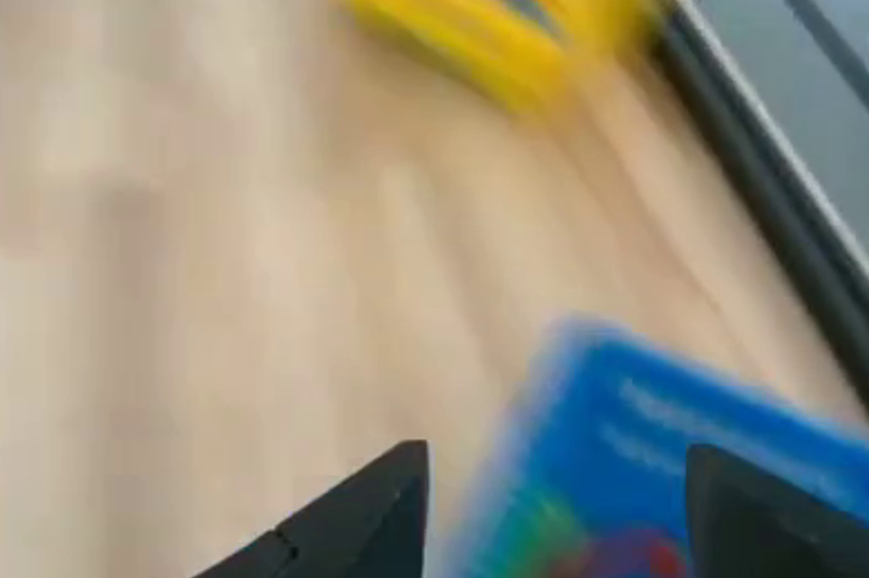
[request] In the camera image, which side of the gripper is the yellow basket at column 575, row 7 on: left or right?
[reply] right
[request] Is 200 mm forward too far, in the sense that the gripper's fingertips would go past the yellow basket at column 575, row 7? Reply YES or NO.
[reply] NO
